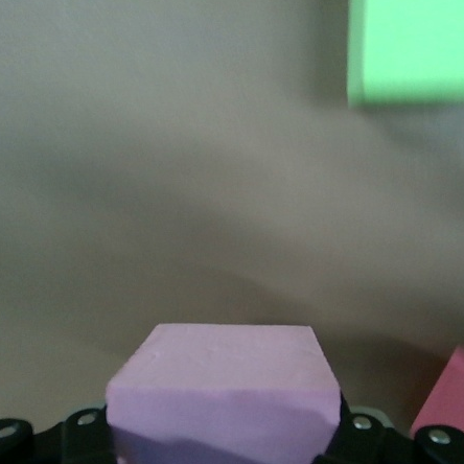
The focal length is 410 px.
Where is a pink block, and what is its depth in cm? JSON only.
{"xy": [231, 406], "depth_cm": 10.3}
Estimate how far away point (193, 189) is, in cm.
22.6
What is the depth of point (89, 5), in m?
0.212
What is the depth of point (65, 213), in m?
0.238
